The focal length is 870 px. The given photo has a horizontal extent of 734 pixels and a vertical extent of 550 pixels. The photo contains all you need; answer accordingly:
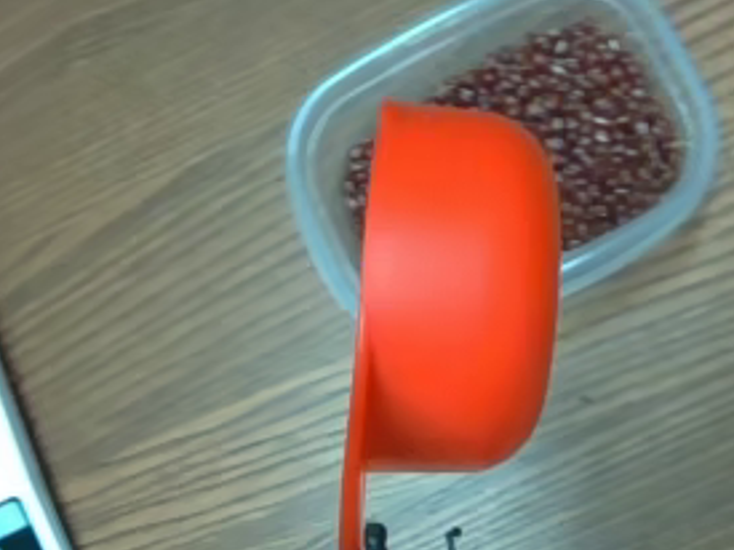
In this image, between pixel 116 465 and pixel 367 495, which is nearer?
pixel 367 495

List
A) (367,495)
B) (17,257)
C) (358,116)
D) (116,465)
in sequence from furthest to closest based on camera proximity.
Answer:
(17,257)
(116,465)
(367,495)
(358,116)

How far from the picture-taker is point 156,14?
45.7cm

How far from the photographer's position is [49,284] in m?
0.445

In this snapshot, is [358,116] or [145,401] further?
[145,401]

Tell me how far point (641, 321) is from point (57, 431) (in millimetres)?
287

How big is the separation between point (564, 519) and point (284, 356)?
149 millimetres

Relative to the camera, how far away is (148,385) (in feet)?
1.396

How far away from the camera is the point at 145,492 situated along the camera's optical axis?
1.368 ft

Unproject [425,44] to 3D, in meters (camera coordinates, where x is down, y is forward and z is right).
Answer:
(-0.092, 0.351, 0.024)

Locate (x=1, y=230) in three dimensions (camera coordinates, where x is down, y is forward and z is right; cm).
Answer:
(-2.3, 45.6, -19.0)

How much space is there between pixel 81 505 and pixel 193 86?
0.216 m

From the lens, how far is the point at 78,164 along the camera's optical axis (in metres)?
0.453

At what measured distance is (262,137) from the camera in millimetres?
434

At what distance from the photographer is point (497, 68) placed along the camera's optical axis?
371 mm

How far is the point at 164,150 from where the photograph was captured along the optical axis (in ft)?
1.456

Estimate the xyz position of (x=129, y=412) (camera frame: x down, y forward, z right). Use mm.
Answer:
(68, 425, -116)

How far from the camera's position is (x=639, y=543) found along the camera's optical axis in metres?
0.367

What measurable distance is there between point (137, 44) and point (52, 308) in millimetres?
143

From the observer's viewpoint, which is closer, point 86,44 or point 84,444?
point 84,444

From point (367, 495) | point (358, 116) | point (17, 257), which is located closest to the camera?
point (358, 116)

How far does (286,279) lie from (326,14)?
0.439 feet

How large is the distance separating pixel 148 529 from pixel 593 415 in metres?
0.217
